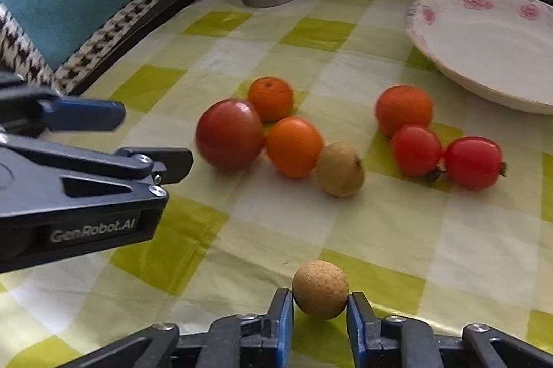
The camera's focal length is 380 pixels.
In the image, is the oval red tomato at x=230, y=129 down or up with respect to the white flowered plate at x=512, y=48? Down
Against the small orange at x=292, y=141, is the white flowered plate at x=512, y=48 down or up in the picture? Up
Would you say the small orange at x=292, y=141 is wider than 0.021 m? True or false? True
Keeping the white flowered plate at x=512, y=48 where it is, which way must the small orange at x=292, y=141 be moved to reach it, right or left? Right
From the camera's view, to reach the oval red tomato at x=230, y=129, which way must the white flowered plate at x=512, y=48 travel horizontally? Left
